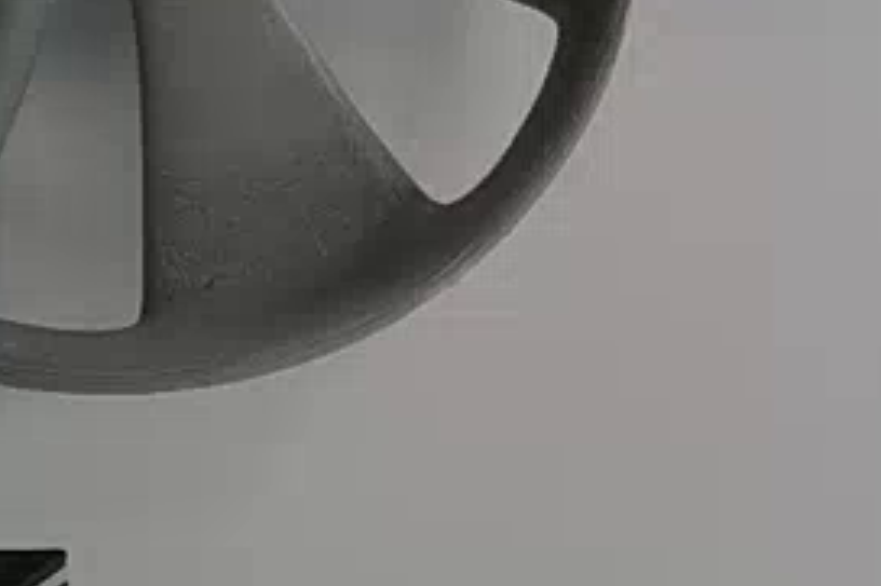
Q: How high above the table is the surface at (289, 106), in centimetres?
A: 8.8
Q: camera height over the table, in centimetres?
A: 28.4
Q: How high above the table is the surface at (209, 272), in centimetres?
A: 9.1
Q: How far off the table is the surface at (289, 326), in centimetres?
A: 9.7
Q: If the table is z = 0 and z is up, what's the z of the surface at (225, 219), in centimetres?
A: 9.0
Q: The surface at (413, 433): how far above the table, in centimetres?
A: 0.0
